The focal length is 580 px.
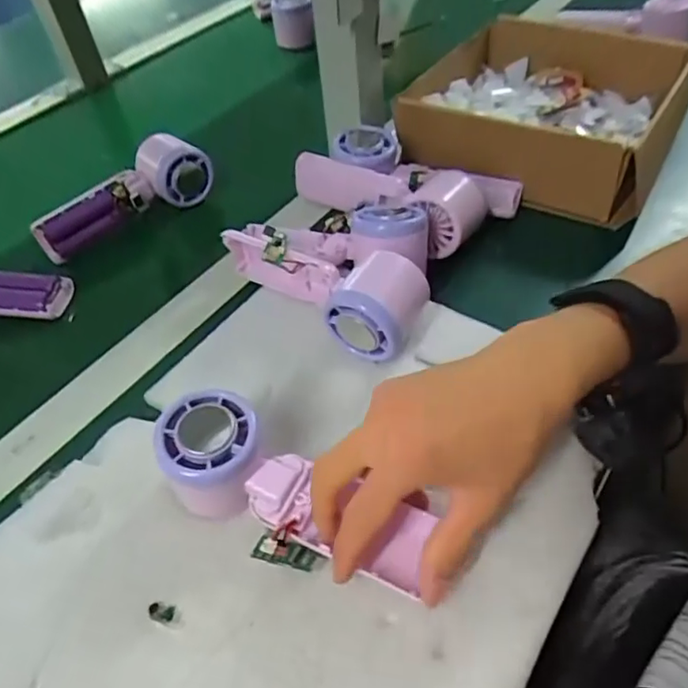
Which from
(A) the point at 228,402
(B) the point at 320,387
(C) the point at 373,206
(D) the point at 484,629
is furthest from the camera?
(C) the point at 373,206

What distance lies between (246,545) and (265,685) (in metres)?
0.070

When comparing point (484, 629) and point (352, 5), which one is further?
point (352, 5)

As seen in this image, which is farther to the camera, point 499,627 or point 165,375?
point 165,375

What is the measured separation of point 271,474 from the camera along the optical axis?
0.320 meters

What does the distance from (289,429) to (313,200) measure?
23.5 cm

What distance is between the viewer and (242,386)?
420 millimetres

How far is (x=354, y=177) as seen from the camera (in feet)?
1.610

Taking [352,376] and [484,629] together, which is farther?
[352,376]

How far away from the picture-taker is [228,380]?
419mm

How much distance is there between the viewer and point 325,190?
50.9 centimetres

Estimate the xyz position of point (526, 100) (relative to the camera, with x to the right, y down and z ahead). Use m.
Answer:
(0.180, -0.240, 0.577)

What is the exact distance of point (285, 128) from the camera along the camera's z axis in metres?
0.656

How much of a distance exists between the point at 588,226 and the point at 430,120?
0.545 feet

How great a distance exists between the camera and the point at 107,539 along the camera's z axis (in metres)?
0.332

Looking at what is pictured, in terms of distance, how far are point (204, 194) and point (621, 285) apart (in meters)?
0.392

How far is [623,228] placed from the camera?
478mm

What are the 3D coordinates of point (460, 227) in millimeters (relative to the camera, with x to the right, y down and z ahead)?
(88, -88, 442)

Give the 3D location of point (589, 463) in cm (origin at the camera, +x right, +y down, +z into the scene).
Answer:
(14.0, 6.8, 33.3)

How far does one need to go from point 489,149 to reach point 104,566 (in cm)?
49.5

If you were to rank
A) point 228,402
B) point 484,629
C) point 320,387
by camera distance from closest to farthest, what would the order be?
point 484,629 < point 228,402 < point 320,387

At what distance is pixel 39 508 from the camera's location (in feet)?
1.142

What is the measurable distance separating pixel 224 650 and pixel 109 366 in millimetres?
225
